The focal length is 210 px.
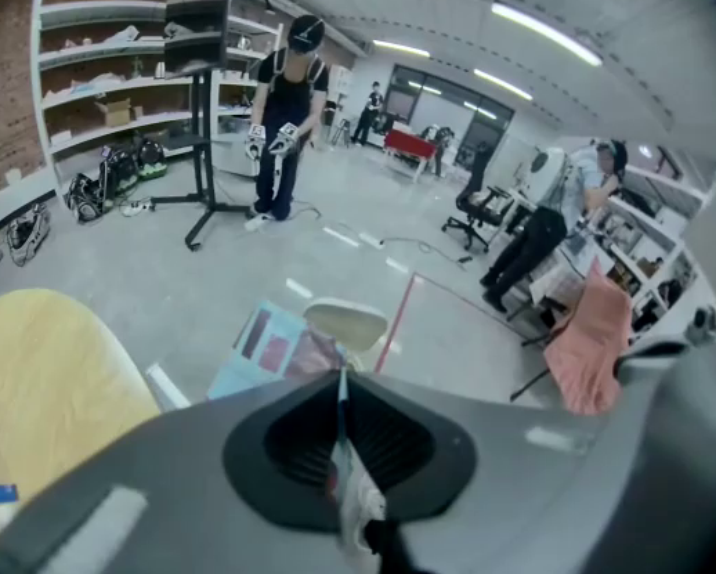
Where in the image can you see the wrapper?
(264, 346)

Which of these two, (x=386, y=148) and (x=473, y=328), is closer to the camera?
(x=473, y=328)

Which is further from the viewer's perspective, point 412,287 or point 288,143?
point 412,287

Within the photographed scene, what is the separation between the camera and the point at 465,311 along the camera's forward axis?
152.4 centimetres

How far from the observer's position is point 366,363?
1011mm

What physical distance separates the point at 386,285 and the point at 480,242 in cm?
197.1

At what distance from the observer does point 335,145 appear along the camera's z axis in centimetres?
402.5

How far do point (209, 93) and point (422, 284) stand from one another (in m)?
1.893

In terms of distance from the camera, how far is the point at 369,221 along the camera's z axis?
197.0 cm

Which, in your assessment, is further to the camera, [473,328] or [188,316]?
[473,328]

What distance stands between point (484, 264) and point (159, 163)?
3713 millimetres

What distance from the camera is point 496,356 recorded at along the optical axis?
4.352 feet

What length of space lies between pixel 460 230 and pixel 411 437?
10.029 feet

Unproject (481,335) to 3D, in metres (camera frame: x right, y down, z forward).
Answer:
(0.900, 0.361, 1.415)

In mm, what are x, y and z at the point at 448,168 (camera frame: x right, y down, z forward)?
(2533, -3180, 4972)

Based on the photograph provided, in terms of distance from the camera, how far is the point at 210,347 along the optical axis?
0.792m

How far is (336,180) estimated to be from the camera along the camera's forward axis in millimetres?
2517

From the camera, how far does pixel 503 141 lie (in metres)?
4.156
